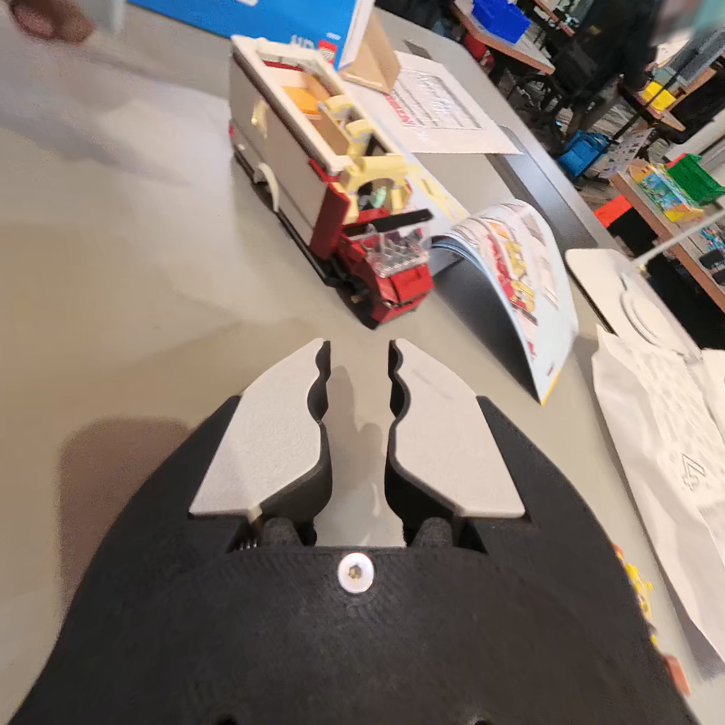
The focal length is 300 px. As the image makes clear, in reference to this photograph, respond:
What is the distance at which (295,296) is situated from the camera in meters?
0.201

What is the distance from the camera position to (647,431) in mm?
239

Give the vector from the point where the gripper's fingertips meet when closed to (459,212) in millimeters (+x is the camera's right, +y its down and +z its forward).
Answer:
(103, -150, 175)

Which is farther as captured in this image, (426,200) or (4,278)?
(426,200)

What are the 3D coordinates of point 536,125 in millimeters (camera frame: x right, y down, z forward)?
(1949, -2646, 3402)

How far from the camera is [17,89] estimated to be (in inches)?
7.43

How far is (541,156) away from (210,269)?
0.584 meters

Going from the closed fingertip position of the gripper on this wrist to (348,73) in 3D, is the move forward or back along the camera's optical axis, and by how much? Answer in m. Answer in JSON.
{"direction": "forward", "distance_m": 0.217}

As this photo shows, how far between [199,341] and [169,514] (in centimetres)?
12.1

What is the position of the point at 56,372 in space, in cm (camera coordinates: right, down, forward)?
(-13.6, 0.4, 13.5)

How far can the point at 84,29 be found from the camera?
0.156 meters

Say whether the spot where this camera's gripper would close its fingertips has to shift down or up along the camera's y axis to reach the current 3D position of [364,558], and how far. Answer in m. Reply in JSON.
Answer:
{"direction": "down", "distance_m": 0.042}

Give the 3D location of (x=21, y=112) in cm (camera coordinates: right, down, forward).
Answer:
(-20.5, -15.1, 18.3)

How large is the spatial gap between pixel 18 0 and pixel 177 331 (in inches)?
6.66

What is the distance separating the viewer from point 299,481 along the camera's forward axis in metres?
0.068

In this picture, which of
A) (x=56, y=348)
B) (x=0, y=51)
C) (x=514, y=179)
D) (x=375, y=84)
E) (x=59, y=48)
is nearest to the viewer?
(x=56, y=348)

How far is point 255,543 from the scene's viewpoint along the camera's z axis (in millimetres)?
67

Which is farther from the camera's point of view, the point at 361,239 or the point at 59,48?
the point at 59,48

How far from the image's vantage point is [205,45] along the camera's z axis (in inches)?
11.15

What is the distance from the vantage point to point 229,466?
2.83 inches

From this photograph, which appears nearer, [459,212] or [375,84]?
[459,212]

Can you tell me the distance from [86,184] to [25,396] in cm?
13.2

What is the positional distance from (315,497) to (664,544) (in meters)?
0.287

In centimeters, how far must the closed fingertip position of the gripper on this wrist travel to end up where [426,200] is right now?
23.2

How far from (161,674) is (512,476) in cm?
6.9

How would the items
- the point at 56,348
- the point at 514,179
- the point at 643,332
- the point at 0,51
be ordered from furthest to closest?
1. the point at 514,179
2. the point at 643,332
3. the point at 0,51
4. the point at 56,348

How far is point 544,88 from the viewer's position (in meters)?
4.081
